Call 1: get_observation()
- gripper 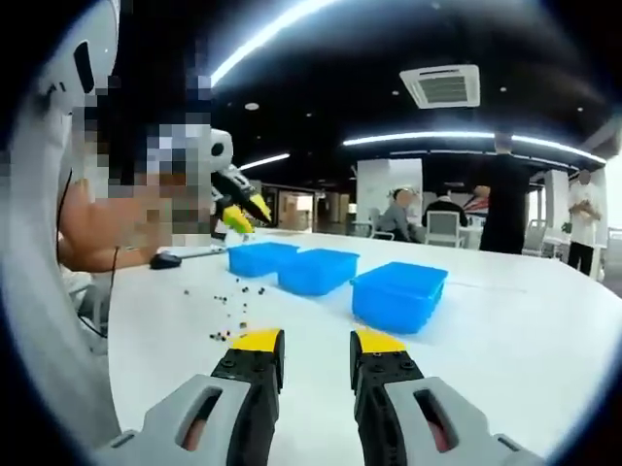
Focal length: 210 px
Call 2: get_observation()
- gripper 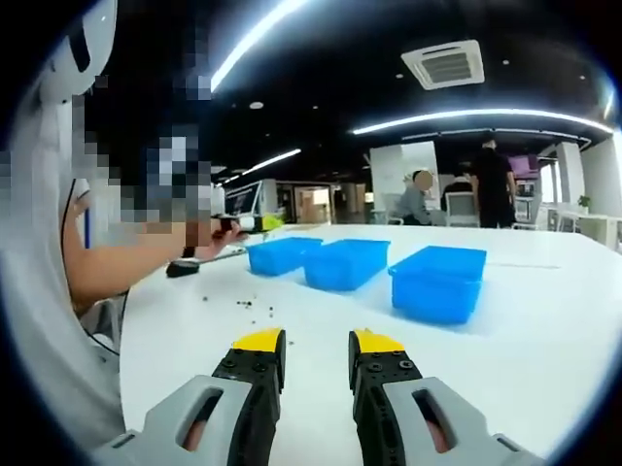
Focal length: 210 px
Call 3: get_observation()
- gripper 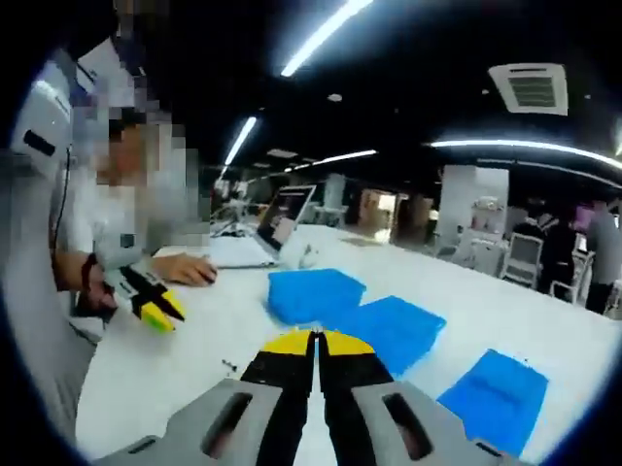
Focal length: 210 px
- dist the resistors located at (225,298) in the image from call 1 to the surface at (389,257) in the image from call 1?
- about 546mm
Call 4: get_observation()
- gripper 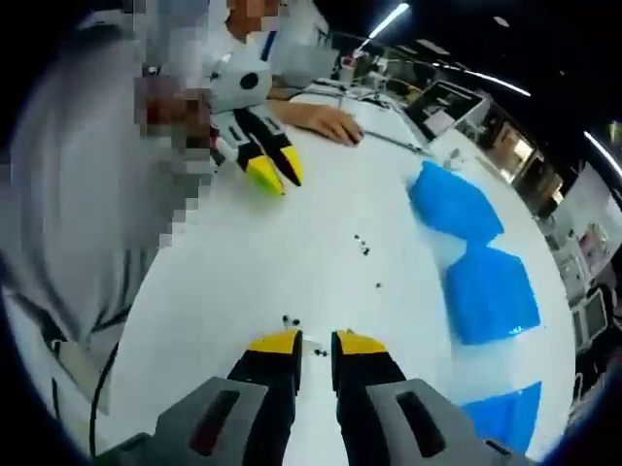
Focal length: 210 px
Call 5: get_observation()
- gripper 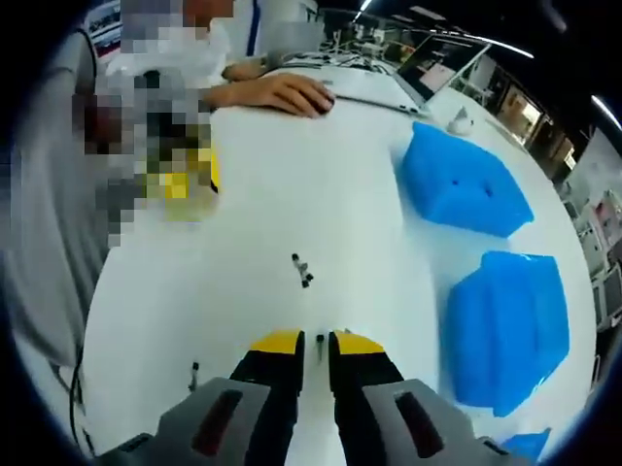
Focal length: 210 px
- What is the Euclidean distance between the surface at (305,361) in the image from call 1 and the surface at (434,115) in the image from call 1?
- about 3480mm
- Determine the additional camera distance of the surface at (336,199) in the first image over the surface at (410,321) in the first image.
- about 4336mm
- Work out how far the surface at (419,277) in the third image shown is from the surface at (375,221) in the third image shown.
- about 3943mm
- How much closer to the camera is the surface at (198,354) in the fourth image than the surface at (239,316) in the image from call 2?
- 134mm
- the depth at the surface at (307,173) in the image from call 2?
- about 4464mm
